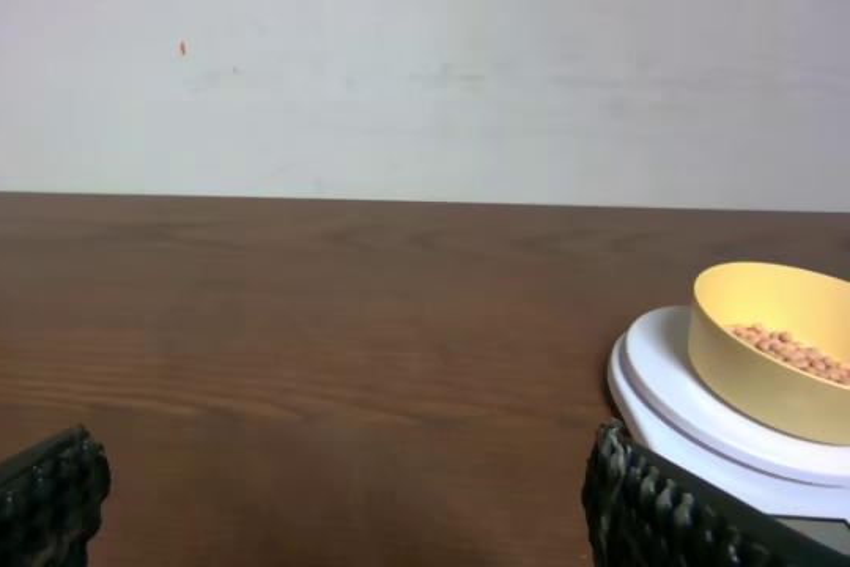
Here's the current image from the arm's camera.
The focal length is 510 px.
Is the scale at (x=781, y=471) inside 20 cm of the manipulator's finger tips?
[1] Yes [2] No
2
How far do I shift left or right to line up with the small round pale yellow bowl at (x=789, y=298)?
[1] left by 27.4 cm [2] right by 27.4 cm
2
please estimate depth for the small round pale yellow bowl
[1] 107.6 cm [2] 58.3 cm [3] 31.6 cm
3
